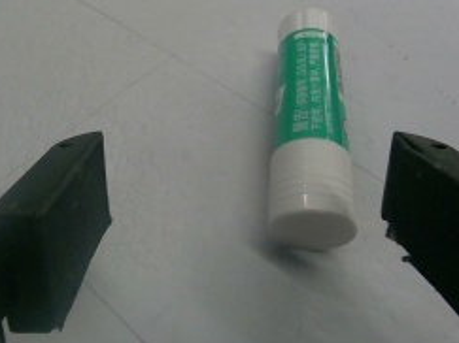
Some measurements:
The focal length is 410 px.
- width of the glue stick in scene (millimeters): 22
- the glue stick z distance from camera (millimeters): 119
